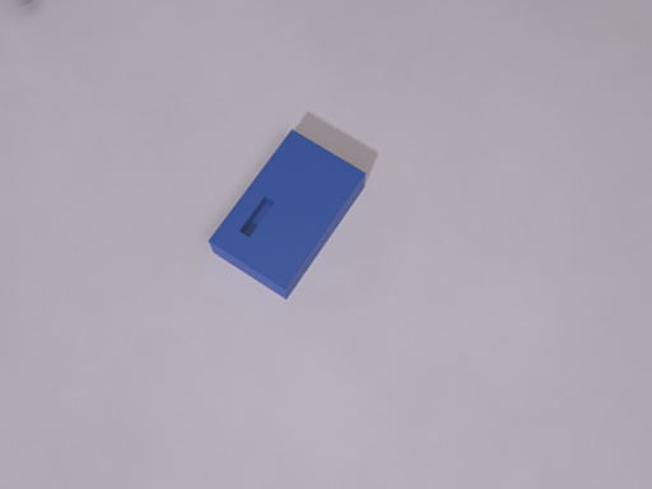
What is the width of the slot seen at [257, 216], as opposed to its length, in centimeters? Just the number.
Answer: 0.5
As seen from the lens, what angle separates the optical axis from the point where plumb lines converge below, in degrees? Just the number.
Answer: 19
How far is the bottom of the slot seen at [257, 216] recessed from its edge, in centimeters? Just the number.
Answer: 0.8
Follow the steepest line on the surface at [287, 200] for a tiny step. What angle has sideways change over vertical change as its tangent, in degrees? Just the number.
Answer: 90
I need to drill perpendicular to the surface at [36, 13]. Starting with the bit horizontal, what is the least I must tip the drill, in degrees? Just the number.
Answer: 90
